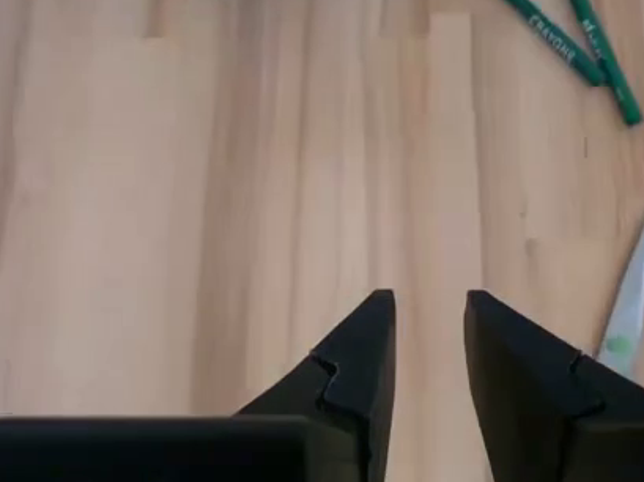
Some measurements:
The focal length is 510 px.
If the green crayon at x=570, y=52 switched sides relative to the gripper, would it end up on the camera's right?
No
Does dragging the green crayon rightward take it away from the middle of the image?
Yes
